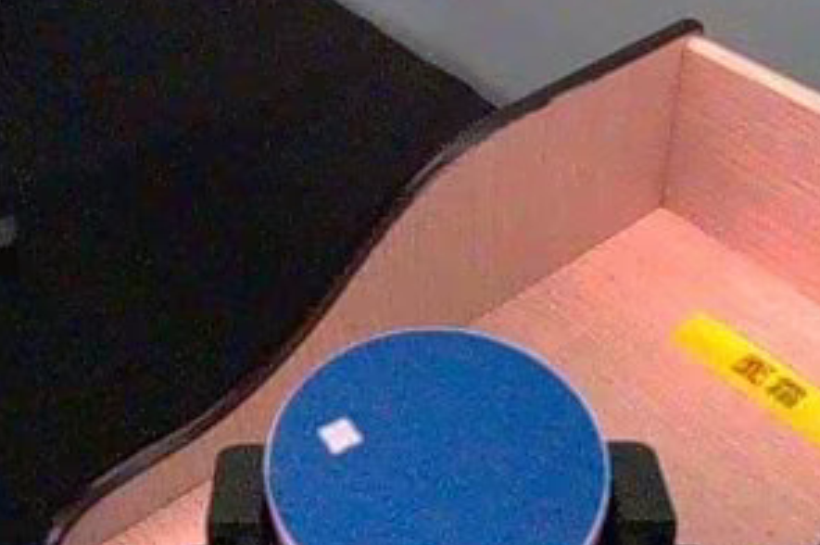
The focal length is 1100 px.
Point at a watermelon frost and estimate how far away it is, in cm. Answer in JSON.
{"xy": [435, 496], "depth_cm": 14.5}
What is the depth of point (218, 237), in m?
0.431
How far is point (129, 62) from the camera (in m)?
0.542
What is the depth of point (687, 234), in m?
0.294
